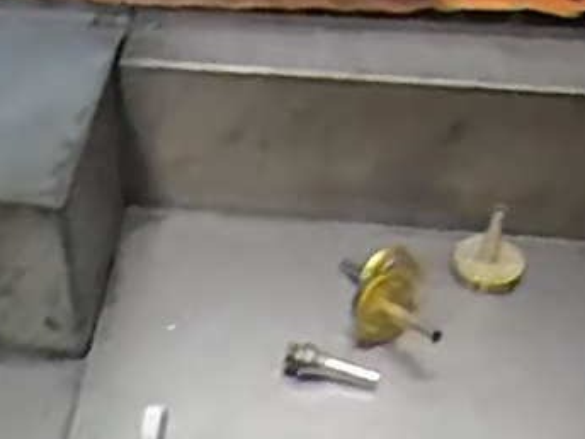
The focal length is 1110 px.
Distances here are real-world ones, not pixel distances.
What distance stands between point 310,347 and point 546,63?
14.12 inches

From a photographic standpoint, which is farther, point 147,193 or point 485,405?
point 147,193

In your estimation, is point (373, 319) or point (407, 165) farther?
point (407, 165)

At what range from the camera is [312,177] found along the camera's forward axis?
1099 millimetres

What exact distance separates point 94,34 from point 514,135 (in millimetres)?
417

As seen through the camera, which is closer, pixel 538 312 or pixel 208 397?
pixel 208 397

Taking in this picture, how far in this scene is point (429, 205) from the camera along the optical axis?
45.53 inches

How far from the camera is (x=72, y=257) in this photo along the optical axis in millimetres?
904

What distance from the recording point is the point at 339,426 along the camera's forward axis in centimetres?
94.2

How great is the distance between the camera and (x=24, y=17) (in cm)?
103.2

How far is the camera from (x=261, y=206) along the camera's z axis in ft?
3.685

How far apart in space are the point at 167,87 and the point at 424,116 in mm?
247

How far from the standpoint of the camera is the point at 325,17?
1.067 m

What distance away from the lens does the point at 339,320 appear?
102.7cm

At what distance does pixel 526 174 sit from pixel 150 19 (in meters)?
0.411

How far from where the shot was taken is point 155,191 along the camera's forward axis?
1115 mm

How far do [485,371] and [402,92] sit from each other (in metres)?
0.264

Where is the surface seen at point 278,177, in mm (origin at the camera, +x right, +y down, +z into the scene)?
(-14, -41, 1099)

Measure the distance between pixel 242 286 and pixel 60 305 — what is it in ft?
0.595

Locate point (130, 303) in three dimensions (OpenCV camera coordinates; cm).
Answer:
(-14.6, 7.6, 99.3)

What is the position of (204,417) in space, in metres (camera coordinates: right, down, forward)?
(-0.073, 0.165, 0.927)
